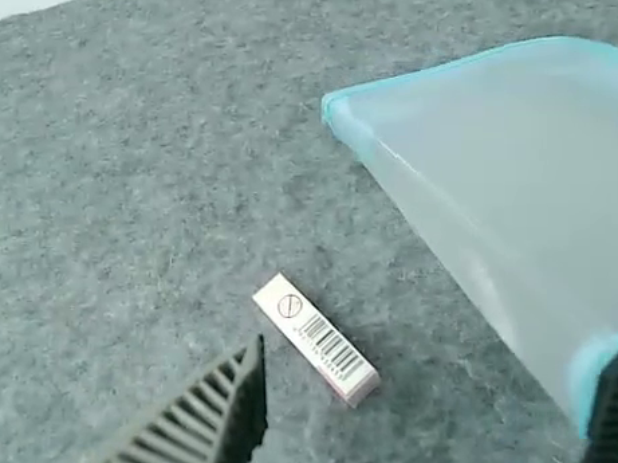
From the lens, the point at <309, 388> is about 24.4 centimeters away.
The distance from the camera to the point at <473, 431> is 22.1 centimeters.
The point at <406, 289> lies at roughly 26.1 centimeters from the camera.
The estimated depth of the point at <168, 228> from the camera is 30.6 centimeters.
